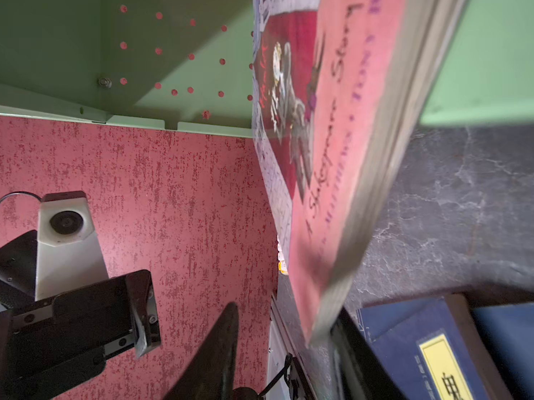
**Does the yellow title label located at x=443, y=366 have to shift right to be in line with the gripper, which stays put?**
no

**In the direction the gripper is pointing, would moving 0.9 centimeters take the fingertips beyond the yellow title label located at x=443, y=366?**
no

